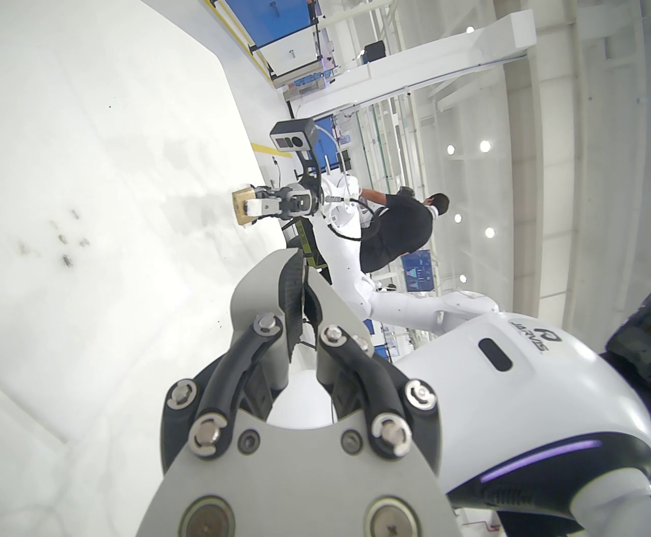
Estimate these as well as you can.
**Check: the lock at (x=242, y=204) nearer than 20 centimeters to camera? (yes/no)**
No

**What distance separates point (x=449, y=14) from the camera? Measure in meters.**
3.448 meters

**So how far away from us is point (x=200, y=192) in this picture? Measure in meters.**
0.429 meters

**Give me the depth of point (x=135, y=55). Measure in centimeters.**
32.3 centimeters

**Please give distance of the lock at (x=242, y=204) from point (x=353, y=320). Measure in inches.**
11.1 inches

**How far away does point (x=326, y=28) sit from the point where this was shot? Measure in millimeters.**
4496 millimeters

